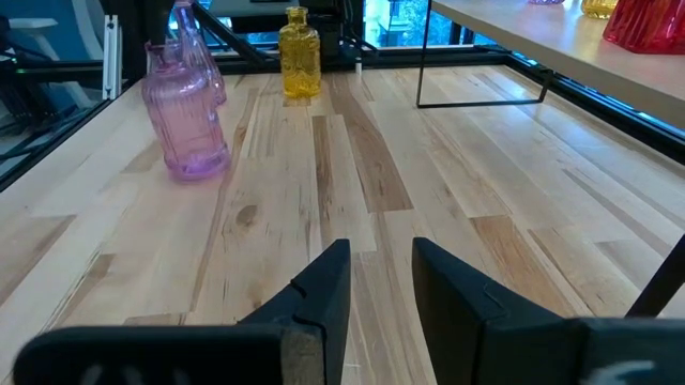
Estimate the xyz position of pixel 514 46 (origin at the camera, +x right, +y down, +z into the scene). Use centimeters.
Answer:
(12.9, -11.4, 26.8)

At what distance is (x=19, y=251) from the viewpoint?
0.918 feet

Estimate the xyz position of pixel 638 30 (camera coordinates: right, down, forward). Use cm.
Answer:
(18.2, -10.3, 21.7)

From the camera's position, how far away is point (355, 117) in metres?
0.50

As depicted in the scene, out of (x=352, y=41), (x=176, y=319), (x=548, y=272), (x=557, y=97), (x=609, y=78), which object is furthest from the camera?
(x=352, y=41)

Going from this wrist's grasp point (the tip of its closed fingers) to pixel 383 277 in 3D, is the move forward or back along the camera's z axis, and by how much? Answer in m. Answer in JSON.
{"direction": "forward", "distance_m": 0.149}

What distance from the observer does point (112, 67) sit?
0.58m

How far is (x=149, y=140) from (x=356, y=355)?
39.0 cm

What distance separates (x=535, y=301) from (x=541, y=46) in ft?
0.58

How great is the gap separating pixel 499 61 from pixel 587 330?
79.6 centimetres

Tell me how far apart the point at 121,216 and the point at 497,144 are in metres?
0.42

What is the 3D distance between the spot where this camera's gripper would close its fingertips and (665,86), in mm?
166

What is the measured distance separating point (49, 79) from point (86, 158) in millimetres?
387

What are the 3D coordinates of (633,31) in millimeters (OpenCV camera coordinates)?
(182, -104, 220)

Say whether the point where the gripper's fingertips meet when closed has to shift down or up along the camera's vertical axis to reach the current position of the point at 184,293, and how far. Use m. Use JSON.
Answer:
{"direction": "down", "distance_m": 0.053}

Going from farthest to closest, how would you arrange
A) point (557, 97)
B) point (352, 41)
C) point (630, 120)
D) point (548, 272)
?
point (352, 41) → point (557, 97) → point (630, 120) → point (548, 272)

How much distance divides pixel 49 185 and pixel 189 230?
18.9cm

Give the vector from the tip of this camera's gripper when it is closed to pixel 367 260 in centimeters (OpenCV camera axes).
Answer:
(0.4, 3.4, 16.2)

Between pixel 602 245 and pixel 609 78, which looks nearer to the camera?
pixel 609 78

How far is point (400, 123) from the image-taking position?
483 mm

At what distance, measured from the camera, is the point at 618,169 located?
381mm

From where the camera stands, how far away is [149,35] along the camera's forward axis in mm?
298

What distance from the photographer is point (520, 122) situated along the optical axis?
0.48 m

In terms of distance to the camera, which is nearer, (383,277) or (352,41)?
(383,277)

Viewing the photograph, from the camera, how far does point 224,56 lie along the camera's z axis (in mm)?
686

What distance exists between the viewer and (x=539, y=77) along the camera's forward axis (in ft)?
2.04

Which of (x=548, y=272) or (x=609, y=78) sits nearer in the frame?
(x=609, y=78)
